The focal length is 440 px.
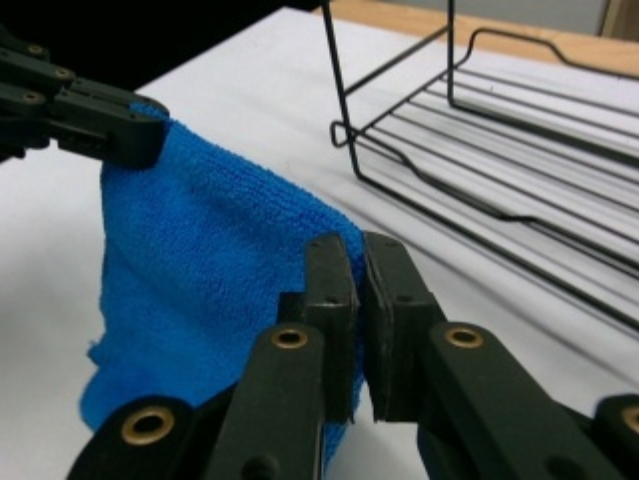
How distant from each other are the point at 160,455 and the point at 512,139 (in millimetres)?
312

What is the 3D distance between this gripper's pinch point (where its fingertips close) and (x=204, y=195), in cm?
7.6

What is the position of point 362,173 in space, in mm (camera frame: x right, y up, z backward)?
(31, 48, -313)

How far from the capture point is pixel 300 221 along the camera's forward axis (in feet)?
0.42

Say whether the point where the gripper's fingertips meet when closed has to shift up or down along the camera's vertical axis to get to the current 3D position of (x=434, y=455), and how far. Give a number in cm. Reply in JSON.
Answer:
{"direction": "down", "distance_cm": 2.7}

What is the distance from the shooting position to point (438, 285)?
237mm

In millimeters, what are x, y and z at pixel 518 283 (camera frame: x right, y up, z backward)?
(104, -22, -228)

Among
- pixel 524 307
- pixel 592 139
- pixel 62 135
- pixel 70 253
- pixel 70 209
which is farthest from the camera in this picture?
pixel 70 209

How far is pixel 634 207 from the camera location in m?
0.24

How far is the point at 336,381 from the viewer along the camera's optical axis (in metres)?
0.08

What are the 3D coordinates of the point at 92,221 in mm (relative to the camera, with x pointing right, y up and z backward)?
(-180, 15, -341)

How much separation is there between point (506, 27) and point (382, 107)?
0.661ft

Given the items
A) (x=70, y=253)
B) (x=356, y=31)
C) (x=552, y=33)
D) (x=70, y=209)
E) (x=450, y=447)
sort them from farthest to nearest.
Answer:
(x=356, y=31), (x=552, y=33), (x=70, y=209), (x=70, y=253), (x=450, y=447)

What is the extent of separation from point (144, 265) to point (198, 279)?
29mm

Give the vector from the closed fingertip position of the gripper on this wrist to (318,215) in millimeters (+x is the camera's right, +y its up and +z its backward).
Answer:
(-7, 14, -13)

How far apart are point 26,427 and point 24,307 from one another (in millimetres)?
94

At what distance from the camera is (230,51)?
1.687 ft

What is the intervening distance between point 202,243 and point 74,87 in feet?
0.28

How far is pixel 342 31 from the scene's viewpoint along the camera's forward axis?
0.48 metres

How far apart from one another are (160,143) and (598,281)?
0.718ft

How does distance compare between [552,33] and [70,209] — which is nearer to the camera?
[70,209]

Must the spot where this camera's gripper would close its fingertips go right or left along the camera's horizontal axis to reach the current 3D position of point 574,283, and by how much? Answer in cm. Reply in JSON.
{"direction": "right", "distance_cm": 12.2}

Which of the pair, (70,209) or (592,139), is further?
(70,209)

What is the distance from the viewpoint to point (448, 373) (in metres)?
0.06

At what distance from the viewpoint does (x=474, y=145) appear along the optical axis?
0.31 meters

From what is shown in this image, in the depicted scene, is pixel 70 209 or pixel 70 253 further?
pixel 70 209

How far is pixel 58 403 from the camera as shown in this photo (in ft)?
0.77
